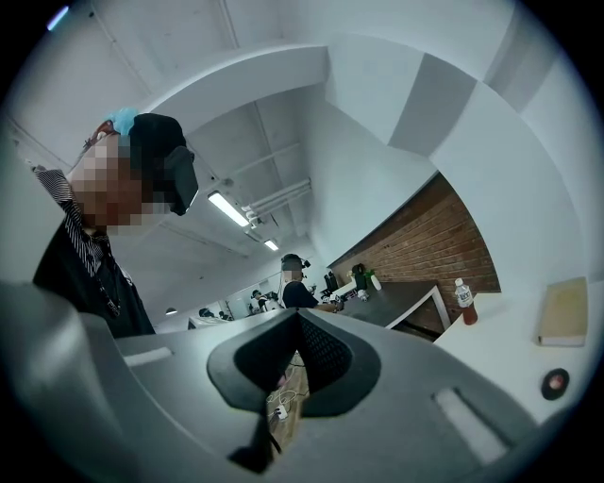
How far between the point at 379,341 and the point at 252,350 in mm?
65

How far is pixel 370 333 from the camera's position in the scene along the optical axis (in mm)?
66

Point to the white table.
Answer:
(528,368)

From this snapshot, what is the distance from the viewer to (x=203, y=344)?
1.99 inches

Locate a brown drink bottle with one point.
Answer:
(462, 302)

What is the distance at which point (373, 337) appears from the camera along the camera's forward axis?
0.063 metres

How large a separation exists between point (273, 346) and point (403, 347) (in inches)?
2.85

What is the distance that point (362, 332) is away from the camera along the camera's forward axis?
6.8 centimetres

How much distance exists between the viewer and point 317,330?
0.258ft

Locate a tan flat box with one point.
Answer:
[564,311]

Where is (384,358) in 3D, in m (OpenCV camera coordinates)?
(0.037, 0.053, 0.047)

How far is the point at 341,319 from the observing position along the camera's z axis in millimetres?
87

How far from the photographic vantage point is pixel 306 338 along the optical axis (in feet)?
0.294

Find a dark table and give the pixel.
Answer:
(401, 300)

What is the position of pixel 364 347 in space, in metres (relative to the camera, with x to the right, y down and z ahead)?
(0.030, 0.052, 0.056)

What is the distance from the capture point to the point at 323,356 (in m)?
0.074
